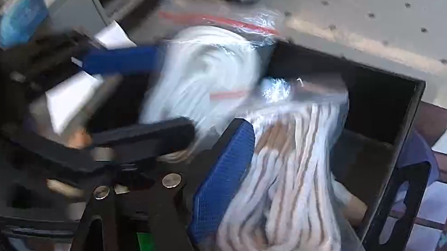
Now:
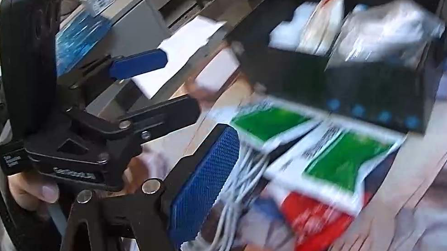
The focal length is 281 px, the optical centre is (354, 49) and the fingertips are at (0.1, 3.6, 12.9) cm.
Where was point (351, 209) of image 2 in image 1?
out of view
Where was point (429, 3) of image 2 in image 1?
[384, 107]
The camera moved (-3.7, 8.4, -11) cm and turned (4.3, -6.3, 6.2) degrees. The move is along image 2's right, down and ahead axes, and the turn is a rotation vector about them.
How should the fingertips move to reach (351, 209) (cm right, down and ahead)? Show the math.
Same point in image 1: out of view, so can't triangulate
Estimated depth: about 14.5 cm
Right of the camera: about -0.2 cm
Down from the camera: about 9.4 cm
From the fingertips = (right, down, depth) - fingertips = (-0.2, 9.4, 14.5) - (0.1, 3.6, 12.9) = (-0.3, 5.8, 1.6) cm
Is that point where the fingertips would close? no
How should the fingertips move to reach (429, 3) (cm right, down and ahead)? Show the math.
Same point in image 1: (384, 107)
Lens distortion: small
Corrected for the turn = (384, 107) rotated by (-4.3, 6.3, -6.2) degrees = (424, 125)
Shift in y = 125 - 3 = 122 px
Pixels from centre = 125 - 49 = 76 px
Depth = (focal length * move down - pixels from centre * move ahead) / shift = (281 * 8.4 - 76 * (-11)) / 122 = (2360.4 - (-836)) / 122 = 3196.4 / 122 = 26.2 cm
Right of the camera: about 7.3 cm
Down from the camera: about -4.4 cm
From the fingertips = (right, down, depth) - fingertips = (7.3, -4.4, 26.2) - (0.1, 3.6, 12.9) = (7.2, -8.0, 13.3) cm
Is that point where the fingertips would close? no
